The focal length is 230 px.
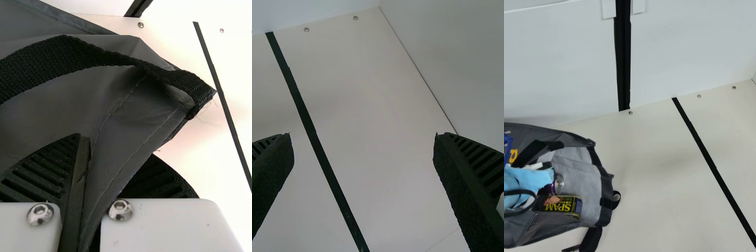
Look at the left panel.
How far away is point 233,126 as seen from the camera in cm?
54.5

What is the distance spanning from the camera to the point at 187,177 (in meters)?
0.449

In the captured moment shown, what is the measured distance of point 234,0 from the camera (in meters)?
0.538

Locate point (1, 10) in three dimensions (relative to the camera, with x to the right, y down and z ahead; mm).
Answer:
(-175, -162, 310)

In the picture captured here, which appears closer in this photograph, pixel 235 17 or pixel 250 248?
pixel 250 248

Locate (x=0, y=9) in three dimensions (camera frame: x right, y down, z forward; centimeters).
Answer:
(-17.6, -16.4, 31.0)

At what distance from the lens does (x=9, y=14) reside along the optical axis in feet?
1.025

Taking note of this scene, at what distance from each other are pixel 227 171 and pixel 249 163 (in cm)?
7.3

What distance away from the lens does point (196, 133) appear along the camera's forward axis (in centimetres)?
48.8

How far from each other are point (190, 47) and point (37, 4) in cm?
34.9

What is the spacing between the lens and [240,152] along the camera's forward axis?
53.2 centimetres

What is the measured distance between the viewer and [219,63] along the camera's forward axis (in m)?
0.577

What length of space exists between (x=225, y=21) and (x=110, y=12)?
1.127 feet

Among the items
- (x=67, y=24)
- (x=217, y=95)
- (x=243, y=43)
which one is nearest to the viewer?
(x=67, y=24)

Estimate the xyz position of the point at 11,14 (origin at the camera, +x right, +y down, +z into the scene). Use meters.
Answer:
(-0.161, -0.158, 0.314)

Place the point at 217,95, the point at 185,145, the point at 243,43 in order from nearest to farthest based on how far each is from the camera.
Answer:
the point at 185,145 → the point at 217,95 → the point at 243,43

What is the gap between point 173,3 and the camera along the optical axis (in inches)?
18.97

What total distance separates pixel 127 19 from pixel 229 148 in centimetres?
34.8

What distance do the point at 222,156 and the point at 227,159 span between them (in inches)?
0.47

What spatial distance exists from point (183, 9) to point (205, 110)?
22.5 cm

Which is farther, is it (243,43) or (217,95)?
(243,43)

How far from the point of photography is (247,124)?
1.870ft

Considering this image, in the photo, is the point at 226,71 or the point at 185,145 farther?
the point at 226,71
